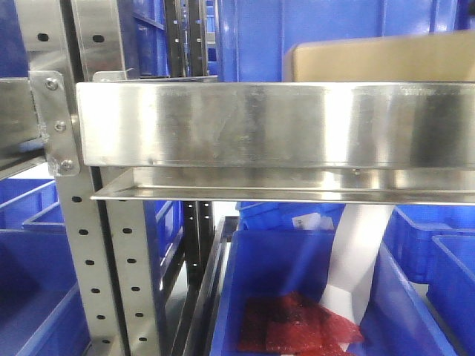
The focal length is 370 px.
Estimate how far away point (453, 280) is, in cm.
81.4
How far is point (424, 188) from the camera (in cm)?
33.0
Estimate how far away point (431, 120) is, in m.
0.285
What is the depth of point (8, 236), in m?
0.952
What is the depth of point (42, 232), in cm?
95.9
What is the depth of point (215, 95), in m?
0.292
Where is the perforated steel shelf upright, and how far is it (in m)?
(109, 253), 0.510 m
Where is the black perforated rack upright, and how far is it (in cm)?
(186, 21), 101.4 cm
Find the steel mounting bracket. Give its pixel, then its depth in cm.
(52, 104), 42.4 cm
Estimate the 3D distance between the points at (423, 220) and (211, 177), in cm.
125.7
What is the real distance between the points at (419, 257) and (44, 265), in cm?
99.5
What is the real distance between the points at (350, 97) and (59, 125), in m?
0.333
